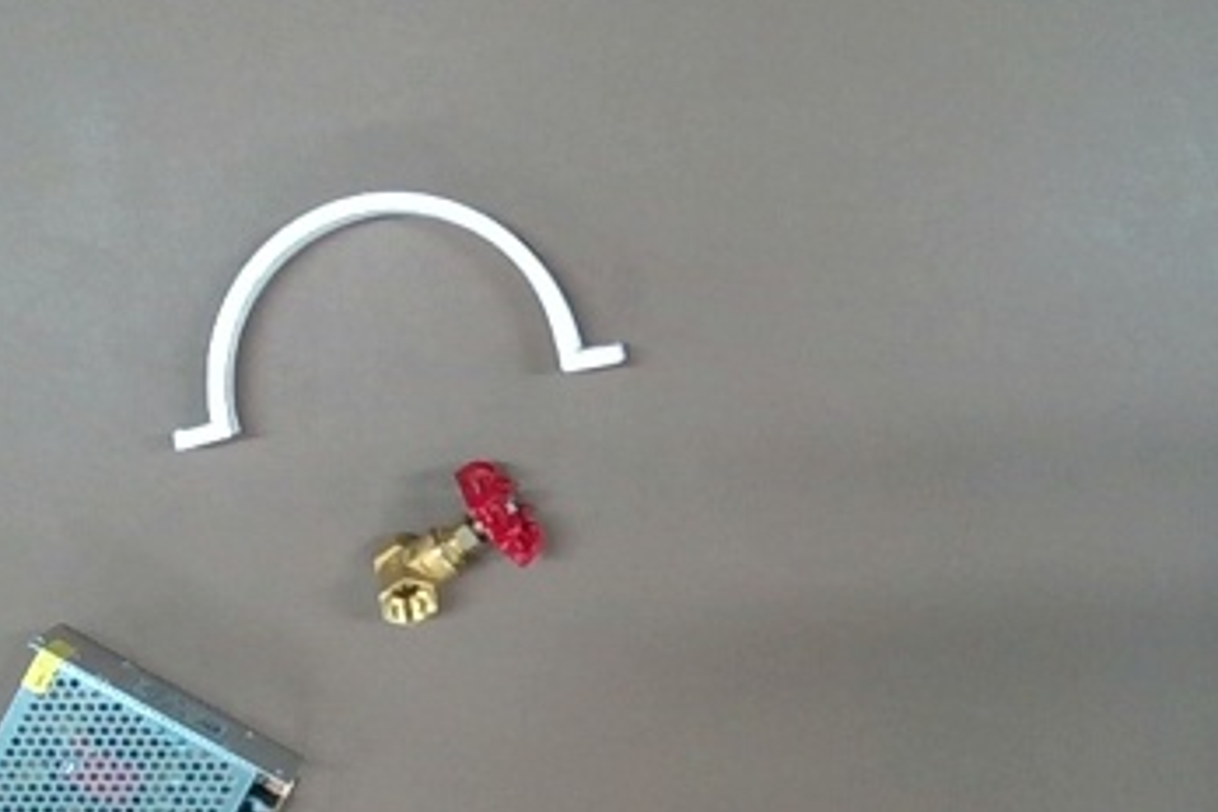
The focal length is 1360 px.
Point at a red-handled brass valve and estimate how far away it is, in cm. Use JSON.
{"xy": [414, 565], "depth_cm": 59.1}
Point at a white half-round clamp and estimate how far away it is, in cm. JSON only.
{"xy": [365, 208], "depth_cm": 59.0}
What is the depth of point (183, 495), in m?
0.62
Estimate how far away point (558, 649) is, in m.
0.62
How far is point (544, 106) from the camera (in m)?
0.59
